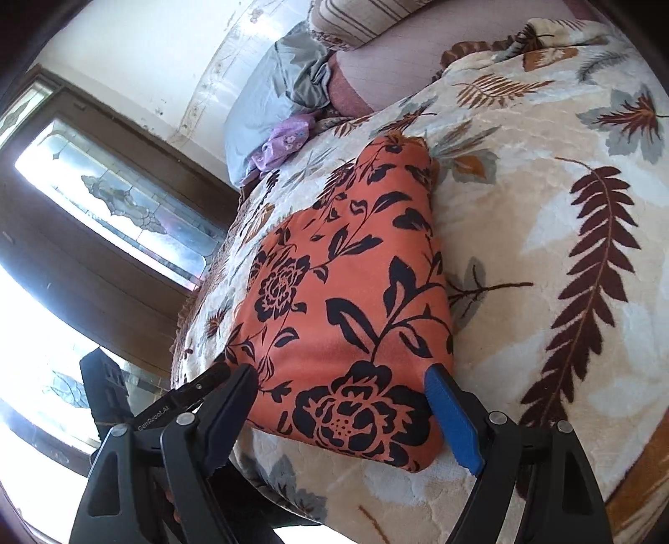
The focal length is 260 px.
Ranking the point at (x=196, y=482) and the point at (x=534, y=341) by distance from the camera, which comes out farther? point at (x=534, y=341)
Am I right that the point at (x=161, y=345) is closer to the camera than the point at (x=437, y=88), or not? No
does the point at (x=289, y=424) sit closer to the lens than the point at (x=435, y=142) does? Yes
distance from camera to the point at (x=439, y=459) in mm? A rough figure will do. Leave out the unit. 114
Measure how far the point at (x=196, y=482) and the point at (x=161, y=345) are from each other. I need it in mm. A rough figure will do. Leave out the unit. 1113
